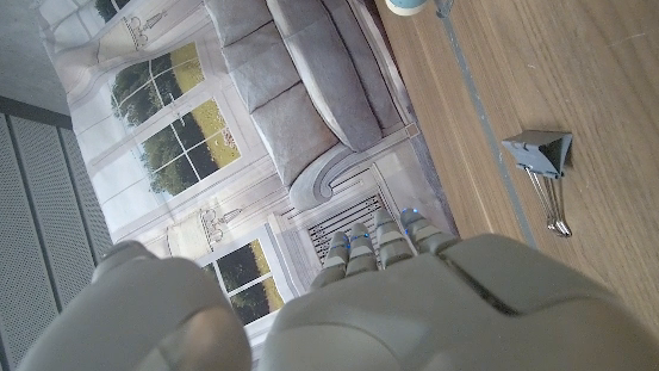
Prompt: What's the additional depth of the surface at (104, 72) compared with the clip at (542, 158)?
(A) 50.6 cm (B) 178.6 cm (C) 26.9 cm (D) 95.1 cm
Response: A

Prompt: Farther one, the surface at (424, 110) or the surface at (237, 196)?
(A) the surface at (424, 110) (B) the surface at (237, 196)
Response: B

Prompt: the depth at the surface at (85, 59)?
(A) 77.4 cm (B) 38.3 cm
Response: A

Prompt: the depth at the surface at (371, 169)?
(A) 65.4 cm (B) 44.3 cm
Response: A

Prompt: How much distance separates the camera from the surface at (161, 79)?
(A) 151.4 cm (B) 701.6 cm (C) 325.9 cm (D) 70.3 cm
Response: D

Prompt: From the camera, how far is the surface at (516, 193)?
(A) 33.6 cm (B) 19.9 cm (C) 6.9 cm (D) 11.7 cm
Response: A

